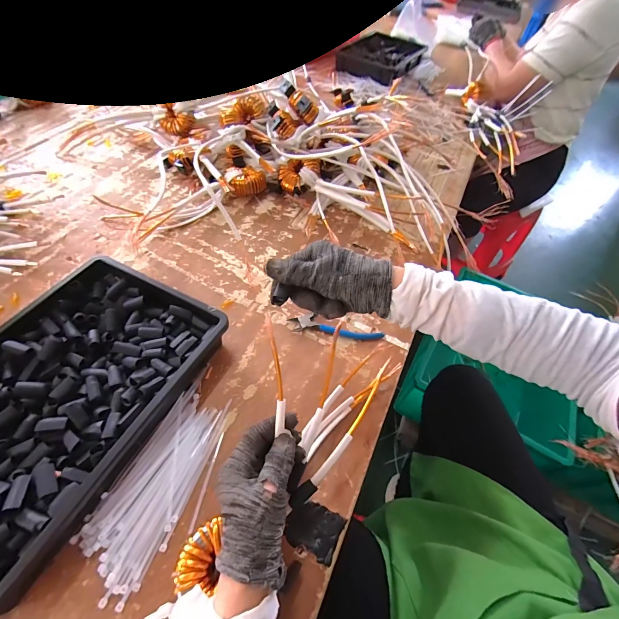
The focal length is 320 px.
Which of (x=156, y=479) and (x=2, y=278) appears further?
(x=2, y=278)

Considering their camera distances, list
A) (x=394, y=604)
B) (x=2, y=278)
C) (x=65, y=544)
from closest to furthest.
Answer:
(x=65, y=544) < (x=394, y=604) < (x=2, y=278)

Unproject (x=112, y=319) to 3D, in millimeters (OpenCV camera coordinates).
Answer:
(-278, 14, 453)

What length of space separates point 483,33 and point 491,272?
975mm

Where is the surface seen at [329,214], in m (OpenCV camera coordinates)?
(0.043, -0.209, 0.704)

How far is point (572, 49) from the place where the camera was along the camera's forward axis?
95.0cm

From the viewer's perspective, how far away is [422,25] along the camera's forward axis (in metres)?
1.25

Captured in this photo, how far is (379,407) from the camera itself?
45.7 centimetres

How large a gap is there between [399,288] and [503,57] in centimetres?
131.4

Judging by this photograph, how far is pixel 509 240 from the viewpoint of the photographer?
1.56 meters

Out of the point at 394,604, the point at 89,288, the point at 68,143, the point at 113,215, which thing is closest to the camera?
the point at 394,604

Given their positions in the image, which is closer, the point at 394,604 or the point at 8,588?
the point at 8,588

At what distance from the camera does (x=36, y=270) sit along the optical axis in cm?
54.7

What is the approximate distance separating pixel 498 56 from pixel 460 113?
0.29 meters

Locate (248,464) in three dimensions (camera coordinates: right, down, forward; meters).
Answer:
(-0.056, 0.144, 0.299)

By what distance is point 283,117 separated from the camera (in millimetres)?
678

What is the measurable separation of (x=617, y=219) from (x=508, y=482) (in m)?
2.27

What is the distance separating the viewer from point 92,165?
0.74 metres

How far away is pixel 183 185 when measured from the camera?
2.350ft

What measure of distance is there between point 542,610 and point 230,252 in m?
0.64

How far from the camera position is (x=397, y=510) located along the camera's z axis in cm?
56.7

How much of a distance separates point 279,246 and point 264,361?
0.830 ft

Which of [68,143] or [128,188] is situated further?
[68,143]
